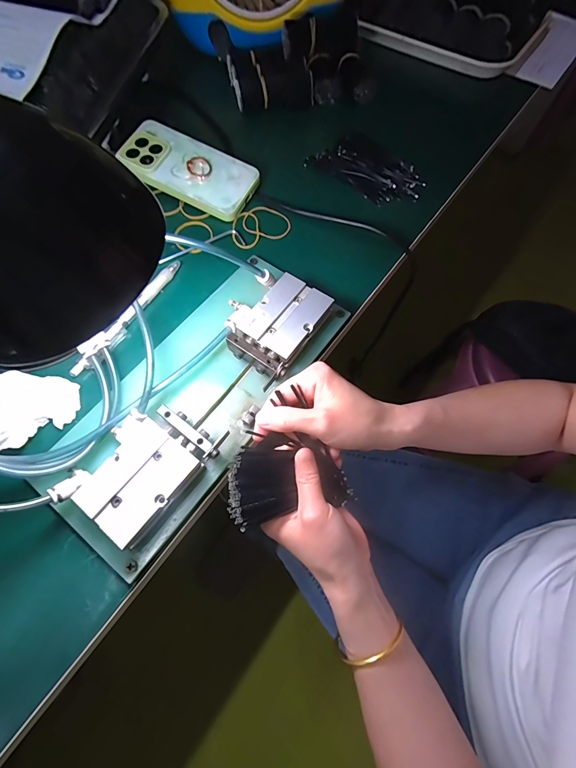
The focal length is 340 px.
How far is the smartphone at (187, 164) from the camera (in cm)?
38.5
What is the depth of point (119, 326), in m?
0.319
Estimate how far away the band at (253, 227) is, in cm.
37.6
